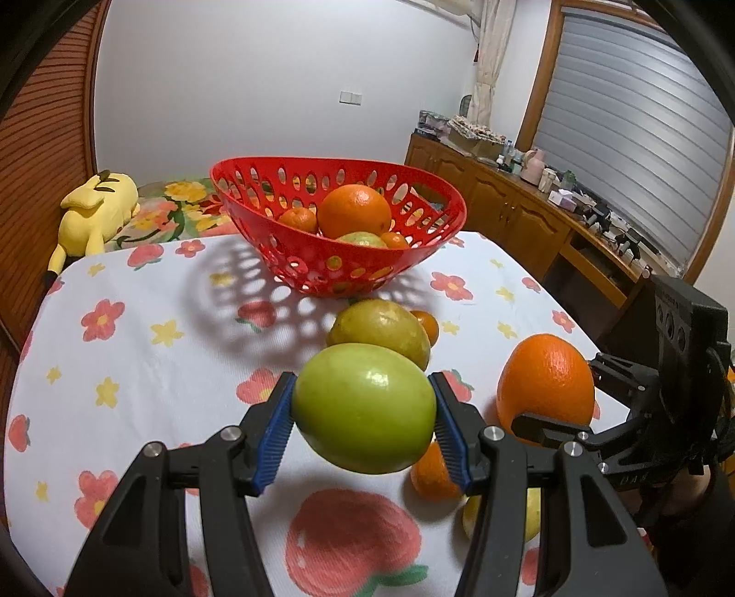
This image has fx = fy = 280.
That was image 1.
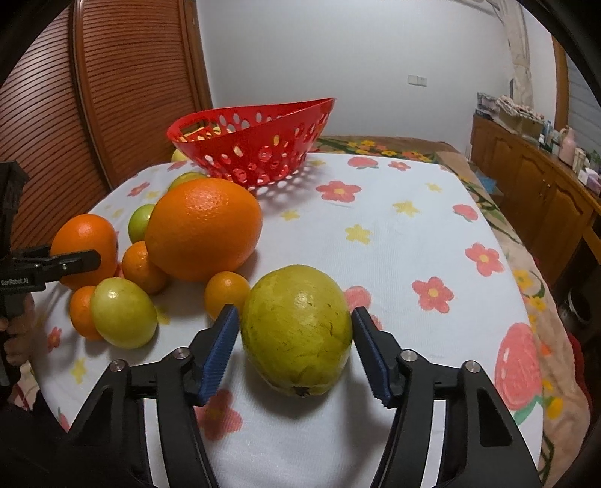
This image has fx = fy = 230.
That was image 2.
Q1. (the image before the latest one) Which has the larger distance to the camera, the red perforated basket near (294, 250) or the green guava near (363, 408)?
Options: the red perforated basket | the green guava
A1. the red perforated basket

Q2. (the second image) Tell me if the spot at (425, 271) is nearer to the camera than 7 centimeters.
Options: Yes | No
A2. No

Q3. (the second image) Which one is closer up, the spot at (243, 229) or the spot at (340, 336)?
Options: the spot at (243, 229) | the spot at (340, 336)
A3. the spot at (340, 336)

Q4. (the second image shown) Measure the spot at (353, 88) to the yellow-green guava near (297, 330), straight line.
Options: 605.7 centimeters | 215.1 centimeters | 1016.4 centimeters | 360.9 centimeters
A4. 215.1 centimeters

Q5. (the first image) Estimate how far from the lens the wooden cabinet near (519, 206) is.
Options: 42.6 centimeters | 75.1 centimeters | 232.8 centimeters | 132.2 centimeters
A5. 132.2 centimeters

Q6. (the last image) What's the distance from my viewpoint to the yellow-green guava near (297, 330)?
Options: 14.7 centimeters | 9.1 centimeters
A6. 9.1 centimeters

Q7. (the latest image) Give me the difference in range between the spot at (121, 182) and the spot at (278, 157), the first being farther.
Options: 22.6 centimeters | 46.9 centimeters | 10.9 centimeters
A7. 46.9 centimeters

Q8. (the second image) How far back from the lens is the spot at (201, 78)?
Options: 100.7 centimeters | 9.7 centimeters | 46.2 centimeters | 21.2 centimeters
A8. 100.7 centimeters

